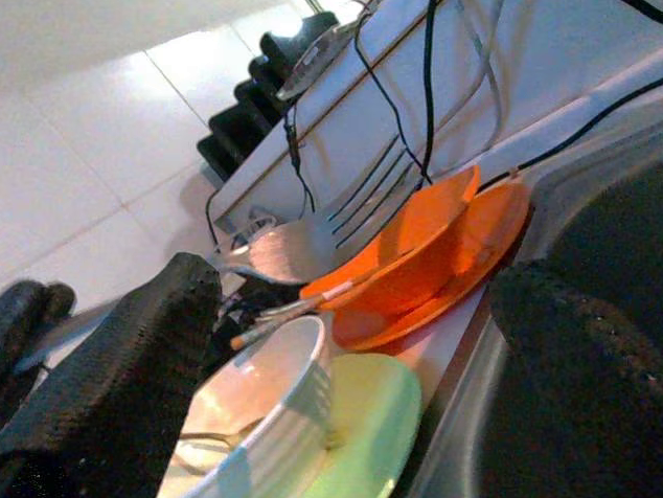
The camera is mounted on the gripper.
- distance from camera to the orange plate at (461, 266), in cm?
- 35.0 centimetres.
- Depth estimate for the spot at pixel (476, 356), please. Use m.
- 0.265 metres.
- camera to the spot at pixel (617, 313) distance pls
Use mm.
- 74 millimetres.
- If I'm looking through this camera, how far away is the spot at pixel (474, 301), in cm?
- 31.6 centimetres.
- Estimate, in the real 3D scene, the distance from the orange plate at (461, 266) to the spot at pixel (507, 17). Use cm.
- 24.9 centimetres.
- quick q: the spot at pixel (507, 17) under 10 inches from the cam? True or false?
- False.
